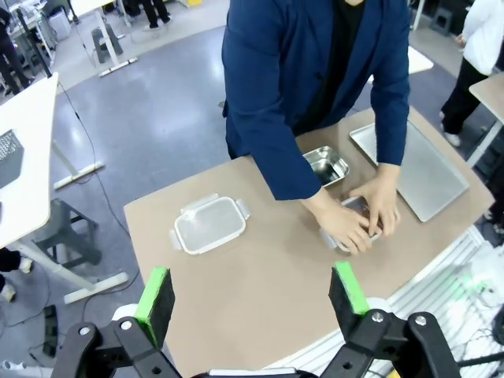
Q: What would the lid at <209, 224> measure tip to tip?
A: 22.5 centimeters or so.
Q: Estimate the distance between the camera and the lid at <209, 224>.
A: The camera is 79.6 centimeters from the lid at <209, 224>.
